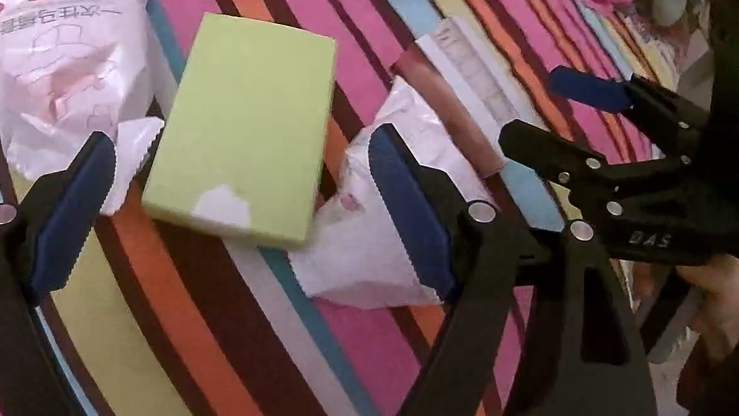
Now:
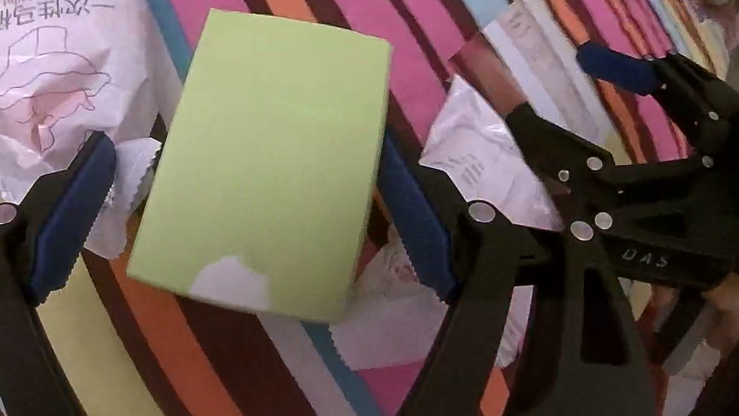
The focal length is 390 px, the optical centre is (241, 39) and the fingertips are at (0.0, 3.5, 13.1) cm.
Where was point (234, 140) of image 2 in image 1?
[221, 109]
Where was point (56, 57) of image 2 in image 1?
[73, 46]
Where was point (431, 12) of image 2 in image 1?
[376, 29]
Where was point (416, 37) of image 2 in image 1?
[362, 48]
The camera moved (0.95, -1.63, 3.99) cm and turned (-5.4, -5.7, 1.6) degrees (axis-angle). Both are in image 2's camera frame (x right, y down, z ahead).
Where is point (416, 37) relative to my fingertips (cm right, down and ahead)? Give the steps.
In image 1: (362, 48)
Lens distortion: small
Corrected for the turn = (362, 48) rotated by (5.4, 5.7, -1.6) degrees = (406, 7)
Disparity in y = 7 - 37 = -30 px
Pixels from centre = 7 - 39 = -32 px
Depth = (focal length · move down - pixels from centre · move ahead) / disparity = (390 · (-1.63) - (-32) · 3.99) / (-30) = (-635.7 - (-127.68)) / (-30) = -508.02 / (-30) = 16.9 cm
Right of the camera ≈ 8.1 cm
Down from the camera ≈ -0.1 cm
From the fingertips = (right, down, depth) - fingertips = (8.1, -0.1, 16.9) - (0.0, 3.5, 13.1) = (8.1, -3.6, 3.8) cm
Would closing now pinch that exact spot? no
